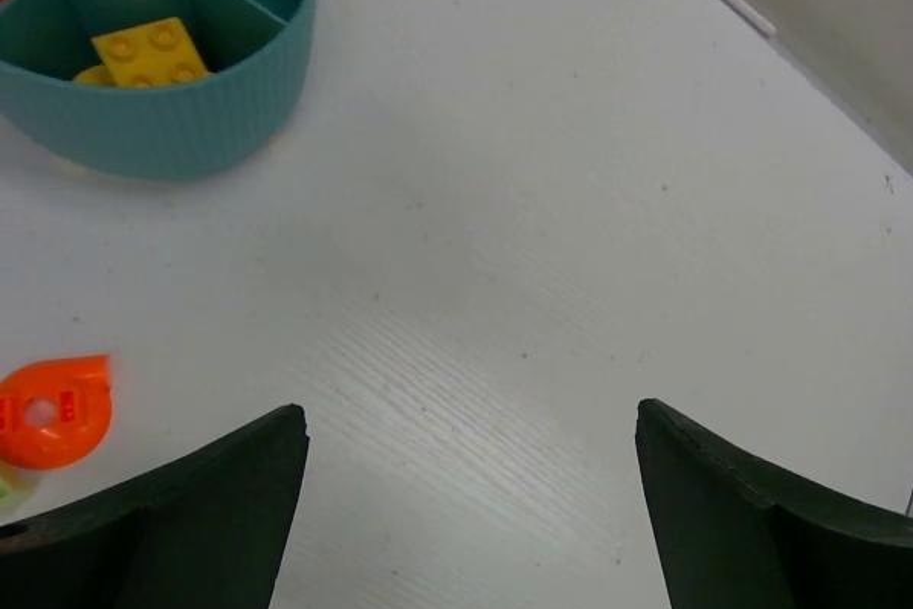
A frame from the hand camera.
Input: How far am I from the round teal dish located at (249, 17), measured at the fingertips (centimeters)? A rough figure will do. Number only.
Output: 19
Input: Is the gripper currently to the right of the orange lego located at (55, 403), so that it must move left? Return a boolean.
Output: True
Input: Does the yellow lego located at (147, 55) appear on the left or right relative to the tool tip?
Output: left
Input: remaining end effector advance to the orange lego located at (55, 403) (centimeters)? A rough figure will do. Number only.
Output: 6
